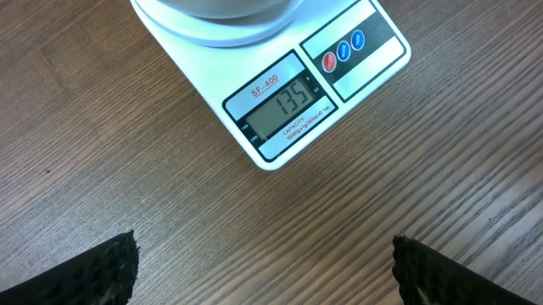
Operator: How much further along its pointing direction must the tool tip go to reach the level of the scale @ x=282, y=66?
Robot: 5 inches.
